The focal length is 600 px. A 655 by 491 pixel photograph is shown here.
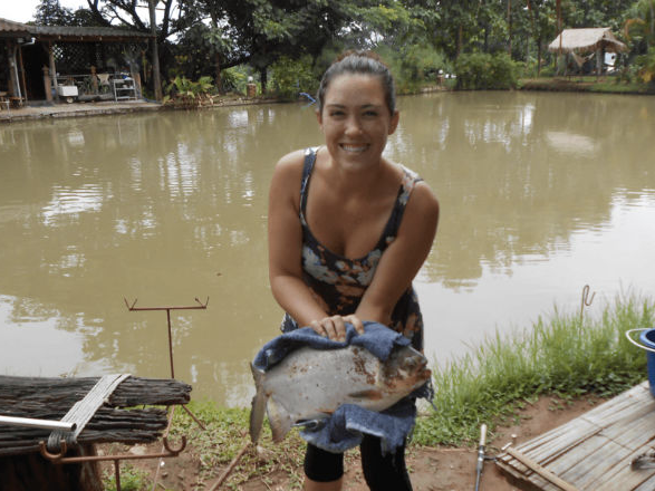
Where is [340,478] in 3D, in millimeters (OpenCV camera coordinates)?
(36, 636, 1633)

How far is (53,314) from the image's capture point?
4.23 meters

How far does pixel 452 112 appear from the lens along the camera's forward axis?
655 inches

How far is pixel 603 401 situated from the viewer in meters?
2.65

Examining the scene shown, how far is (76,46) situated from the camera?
1914 centimetres

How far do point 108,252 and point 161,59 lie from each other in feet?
53.6

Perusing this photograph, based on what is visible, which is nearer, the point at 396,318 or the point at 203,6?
the point at 396,318

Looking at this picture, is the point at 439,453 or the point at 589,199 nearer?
the point at 439,453

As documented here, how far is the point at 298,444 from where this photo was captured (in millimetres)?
2385

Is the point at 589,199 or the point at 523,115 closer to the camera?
the point at 589,199

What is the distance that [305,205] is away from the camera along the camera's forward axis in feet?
5.18

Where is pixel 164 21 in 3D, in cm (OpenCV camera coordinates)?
(-536, -735, 1954)

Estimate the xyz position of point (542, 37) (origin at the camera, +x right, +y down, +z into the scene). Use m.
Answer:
(9.74, -9.42, 27.14)

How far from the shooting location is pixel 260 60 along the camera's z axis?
66.0 feet

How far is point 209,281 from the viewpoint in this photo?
15.6 feet

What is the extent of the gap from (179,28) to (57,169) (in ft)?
39.7

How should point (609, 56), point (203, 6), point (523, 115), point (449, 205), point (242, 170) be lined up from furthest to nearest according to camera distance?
1. point (609, 56)
2. point (203, 6)
3. point (523, 115)
4. point (242, 170)
5. point (449, 205)

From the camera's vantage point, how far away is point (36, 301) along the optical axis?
4.46 meters

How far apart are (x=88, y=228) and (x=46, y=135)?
746 cm

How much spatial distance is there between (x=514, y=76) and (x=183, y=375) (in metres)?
23.3

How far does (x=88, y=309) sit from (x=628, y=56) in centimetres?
2823

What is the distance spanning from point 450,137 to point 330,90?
10.8m

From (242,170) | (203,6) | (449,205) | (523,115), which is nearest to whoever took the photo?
(449,205)
